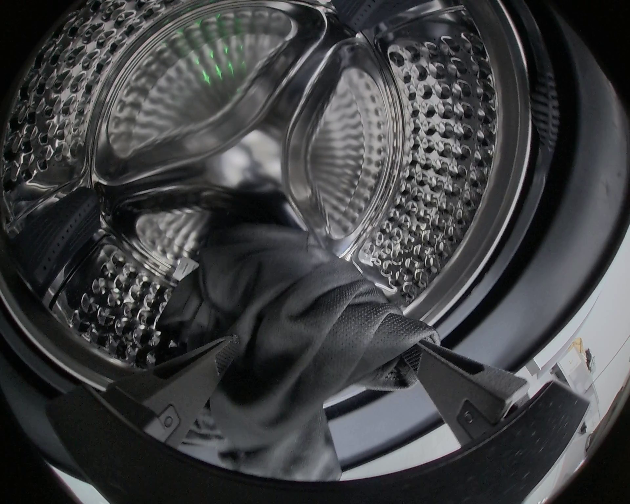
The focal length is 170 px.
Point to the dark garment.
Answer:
[276,283]

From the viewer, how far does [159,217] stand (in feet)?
0.608

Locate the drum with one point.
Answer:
(407, 164)
